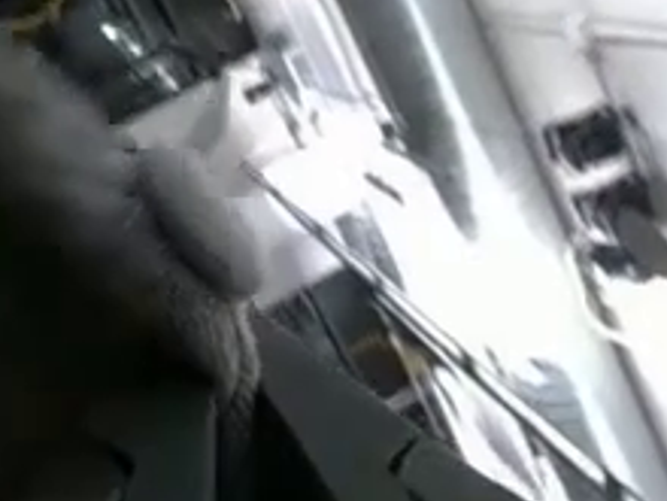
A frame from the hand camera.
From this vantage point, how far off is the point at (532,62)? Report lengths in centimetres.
462.2 cm
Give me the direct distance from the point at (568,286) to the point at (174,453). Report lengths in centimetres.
500.5 cm
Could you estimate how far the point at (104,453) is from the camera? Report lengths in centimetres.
7.1 cm
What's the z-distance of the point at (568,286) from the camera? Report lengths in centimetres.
495.9 cm
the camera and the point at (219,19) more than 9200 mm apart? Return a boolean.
false
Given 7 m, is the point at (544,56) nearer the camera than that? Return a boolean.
true
